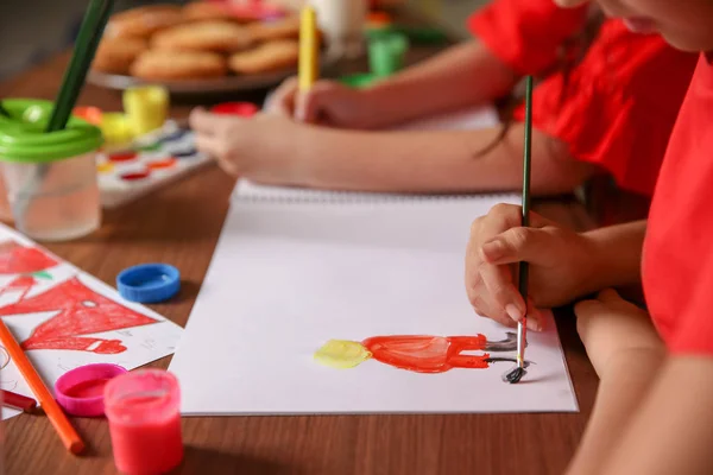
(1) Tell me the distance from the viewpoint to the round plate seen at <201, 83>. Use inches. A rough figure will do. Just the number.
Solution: 47
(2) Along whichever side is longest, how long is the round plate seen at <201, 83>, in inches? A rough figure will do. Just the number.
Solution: 9
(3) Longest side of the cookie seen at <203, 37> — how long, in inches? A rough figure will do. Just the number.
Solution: 4
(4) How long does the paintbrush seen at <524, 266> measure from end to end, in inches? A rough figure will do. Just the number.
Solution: 7
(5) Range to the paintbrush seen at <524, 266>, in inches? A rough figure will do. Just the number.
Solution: 31
